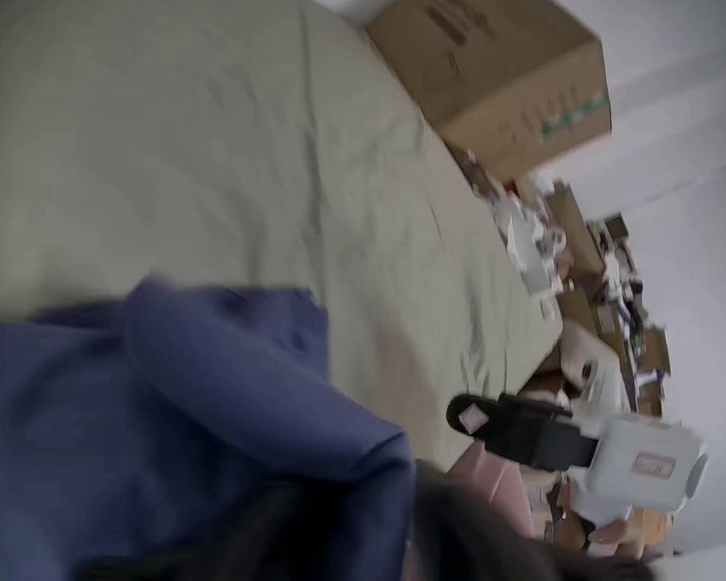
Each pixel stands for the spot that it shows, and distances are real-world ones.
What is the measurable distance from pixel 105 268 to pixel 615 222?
310.8 cm

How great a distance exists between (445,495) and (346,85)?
0.551 metres

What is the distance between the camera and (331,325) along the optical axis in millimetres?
229

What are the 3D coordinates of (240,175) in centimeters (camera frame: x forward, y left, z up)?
(22.5, 9.8, 9.6)

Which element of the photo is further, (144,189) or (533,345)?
(533,345)

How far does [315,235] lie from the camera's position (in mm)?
254

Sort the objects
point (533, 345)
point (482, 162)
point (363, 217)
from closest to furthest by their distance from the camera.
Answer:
point (363, 217) < point (533, 345) < point (482, 162)

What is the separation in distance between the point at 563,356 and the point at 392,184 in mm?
1026

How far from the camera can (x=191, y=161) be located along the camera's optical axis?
19.9 centimetres

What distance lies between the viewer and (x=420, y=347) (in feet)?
0.963

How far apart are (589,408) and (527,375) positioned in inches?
13.63

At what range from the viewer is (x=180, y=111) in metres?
0.208

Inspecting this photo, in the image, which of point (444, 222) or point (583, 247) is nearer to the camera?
point (444, 222)

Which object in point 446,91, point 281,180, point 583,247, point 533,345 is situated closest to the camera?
point 281,180

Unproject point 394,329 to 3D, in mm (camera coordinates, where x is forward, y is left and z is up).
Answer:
(278, -29, -36)

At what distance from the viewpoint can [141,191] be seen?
0.538 ft

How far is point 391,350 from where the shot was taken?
263mm

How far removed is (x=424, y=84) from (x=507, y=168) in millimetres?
419

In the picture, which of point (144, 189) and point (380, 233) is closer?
point (144, 189)

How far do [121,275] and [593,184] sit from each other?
2.897m

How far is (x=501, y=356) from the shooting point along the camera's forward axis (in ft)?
1.398

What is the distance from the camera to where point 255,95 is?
27.9 centimetres

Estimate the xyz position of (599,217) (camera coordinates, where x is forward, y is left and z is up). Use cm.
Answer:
(211.0, -205.1, 72.4)
